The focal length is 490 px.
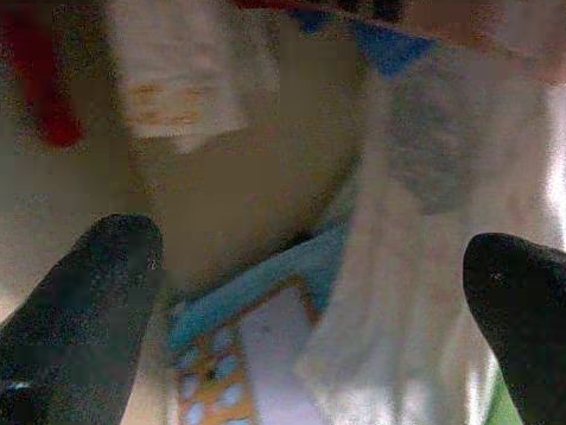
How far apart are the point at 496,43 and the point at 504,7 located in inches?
0.46

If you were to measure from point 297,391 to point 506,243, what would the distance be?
46.3 centimetres

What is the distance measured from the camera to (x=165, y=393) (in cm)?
58.8

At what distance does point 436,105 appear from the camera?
326mm

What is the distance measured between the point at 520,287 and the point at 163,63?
0.304 meters

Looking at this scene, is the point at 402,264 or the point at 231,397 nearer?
the point at 402,264

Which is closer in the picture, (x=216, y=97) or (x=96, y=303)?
(x=96, y=303)

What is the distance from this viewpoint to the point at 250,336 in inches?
23.70

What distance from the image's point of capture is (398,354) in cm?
42.8

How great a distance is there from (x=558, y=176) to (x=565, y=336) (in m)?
0.234

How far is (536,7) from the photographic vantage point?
0.147m

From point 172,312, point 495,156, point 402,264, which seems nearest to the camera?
point 495,156

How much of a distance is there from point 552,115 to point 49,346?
0.274 m

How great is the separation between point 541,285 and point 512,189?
0.244 metres

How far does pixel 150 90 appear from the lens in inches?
13.54

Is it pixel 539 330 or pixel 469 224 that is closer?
pixel 539 330

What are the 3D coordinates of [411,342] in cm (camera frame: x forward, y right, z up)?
(41.0, 10.9, -11.0)

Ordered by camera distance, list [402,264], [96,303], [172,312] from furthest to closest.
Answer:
1. [172,312]
2. [402,264]
3. [96,303]

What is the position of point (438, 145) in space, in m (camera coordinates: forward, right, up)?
(0.338, 0.109, 0.047)

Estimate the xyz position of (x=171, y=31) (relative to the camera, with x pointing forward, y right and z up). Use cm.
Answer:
(32.3, -7.5, 12.1)

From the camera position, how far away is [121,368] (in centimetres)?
8.0

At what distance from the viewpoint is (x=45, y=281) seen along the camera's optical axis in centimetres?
7.3

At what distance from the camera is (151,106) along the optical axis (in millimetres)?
351
